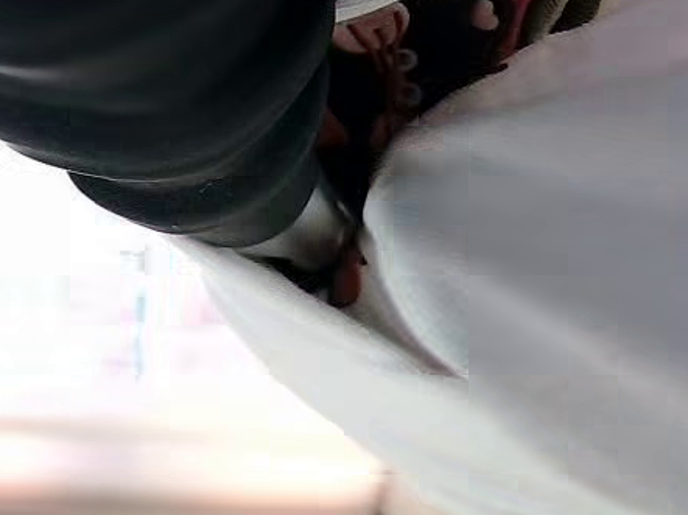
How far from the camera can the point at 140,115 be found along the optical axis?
5.5 cm

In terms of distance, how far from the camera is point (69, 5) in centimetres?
4.3

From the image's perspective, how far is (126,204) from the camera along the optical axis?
0.223 feet

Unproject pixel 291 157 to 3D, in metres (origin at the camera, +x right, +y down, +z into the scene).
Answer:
(-0.007, -0.013, 0.065)

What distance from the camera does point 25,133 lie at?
5.7 cm

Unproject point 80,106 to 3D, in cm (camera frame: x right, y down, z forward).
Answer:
(-2.8, -1.6, 5.3)

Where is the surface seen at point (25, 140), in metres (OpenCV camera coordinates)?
(-0.037, -0.014, 0.059)

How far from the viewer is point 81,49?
0.046 meters

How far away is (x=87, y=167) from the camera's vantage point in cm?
6.1

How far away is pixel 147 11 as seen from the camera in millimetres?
44

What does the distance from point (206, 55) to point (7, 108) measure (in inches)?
0.93

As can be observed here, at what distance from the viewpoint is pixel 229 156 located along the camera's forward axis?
0.204 ft

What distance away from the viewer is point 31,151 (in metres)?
0.060
